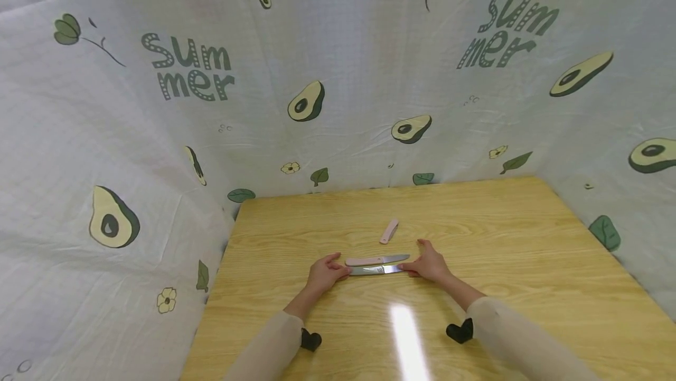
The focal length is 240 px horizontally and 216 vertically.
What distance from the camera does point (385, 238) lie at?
67.3cm

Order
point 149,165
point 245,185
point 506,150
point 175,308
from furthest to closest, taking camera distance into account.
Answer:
point 245,185 → point 506,150 → point 175,308 → point 149,165

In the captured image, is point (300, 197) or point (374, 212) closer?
point (374, 212)

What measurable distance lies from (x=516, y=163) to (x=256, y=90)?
2.535 feet

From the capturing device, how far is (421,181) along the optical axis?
31.44 inches

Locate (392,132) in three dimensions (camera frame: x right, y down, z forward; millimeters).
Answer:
(147, -169, 635)

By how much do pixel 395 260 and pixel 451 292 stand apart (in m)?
0.175

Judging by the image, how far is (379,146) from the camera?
2.195 feet

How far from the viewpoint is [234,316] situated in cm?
57.3

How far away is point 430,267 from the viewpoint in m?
0.520

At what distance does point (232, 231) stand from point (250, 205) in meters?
0.113

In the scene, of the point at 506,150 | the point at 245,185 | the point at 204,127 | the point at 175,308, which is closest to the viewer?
the point at 175,308

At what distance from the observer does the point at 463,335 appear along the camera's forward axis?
0.433m

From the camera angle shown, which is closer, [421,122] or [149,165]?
[149,165]

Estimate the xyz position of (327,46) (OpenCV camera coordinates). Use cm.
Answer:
(-1.9, -30.2, 45.5)

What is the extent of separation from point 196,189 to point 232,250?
9.23 inches

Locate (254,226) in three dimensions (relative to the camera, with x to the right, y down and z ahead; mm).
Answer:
(-263, 125, 766)

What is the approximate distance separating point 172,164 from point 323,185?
1.420 ft

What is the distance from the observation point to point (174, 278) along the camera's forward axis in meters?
0.496

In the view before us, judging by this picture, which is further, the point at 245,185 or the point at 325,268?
the point at 245,185

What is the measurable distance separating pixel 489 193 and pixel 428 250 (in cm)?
35.3

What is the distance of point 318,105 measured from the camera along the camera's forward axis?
562mm

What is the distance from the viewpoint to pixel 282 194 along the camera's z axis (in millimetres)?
849
